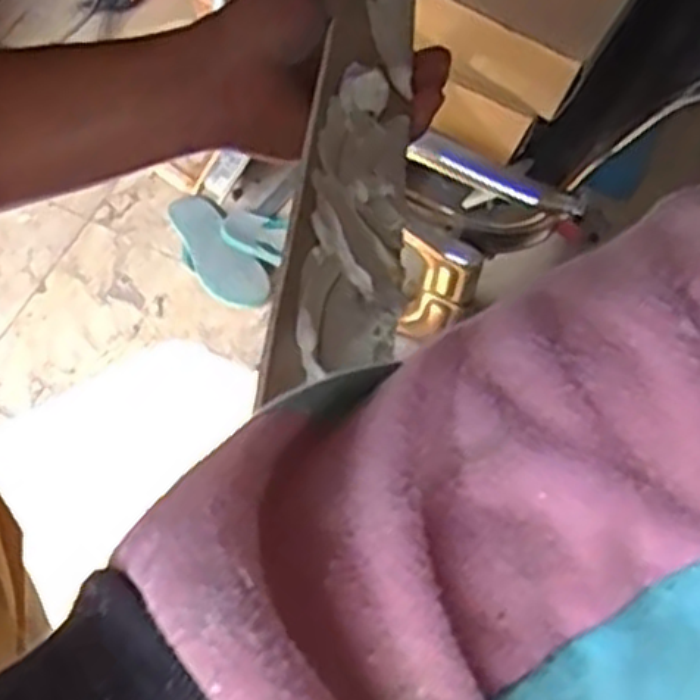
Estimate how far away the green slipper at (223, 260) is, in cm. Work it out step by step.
Edge pixels: (173, 202), (258, 307)
Physical span across the line of sight ≈ 23.5 cm
Apparent span = √((258 − 173)² + (307 − 202)²) = 135 px
Focal length ≈ 990 px
Depth = focal length × physical span ÷ apparent span = 990 × 23.5 ÷ 135 = 172.3 cm
